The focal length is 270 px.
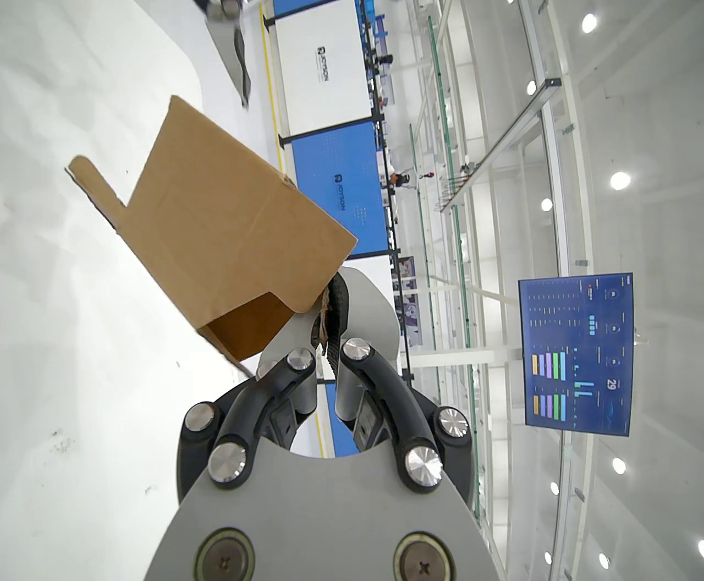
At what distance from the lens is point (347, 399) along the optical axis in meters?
0.09

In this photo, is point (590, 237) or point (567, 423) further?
point (590, 237)

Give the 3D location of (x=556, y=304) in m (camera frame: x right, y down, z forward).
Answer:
(2.158, 0.156, 2.421)

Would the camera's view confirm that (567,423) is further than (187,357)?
Yes

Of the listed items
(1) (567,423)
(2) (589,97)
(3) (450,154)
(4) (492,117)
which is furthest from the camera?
(3) (450,154)

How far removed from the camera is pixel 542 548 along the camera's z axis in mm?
4275

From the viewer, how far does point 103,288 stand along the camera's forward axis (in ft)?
0.99

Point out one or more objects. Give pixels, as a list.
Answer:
- carton (231,241)

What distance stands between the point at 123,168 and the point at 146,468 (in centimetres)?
38.0

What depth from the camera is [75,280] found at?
0.897ft

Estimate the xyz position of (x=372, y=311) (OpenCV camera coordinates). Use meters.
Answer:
(0.015, 0.009, 0.106)

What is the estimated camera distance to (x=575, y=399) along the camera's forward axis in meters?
2.43

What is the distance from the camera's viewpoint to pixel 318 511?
5.2cm

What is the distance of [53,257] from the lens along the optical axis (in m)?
0.26

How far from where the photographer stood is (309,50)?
2.71 m

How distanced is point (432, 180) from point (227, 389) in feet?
17.34

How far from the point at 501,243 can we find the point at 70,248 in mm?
5289

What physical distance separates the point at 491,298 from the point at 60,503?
511.9 cm
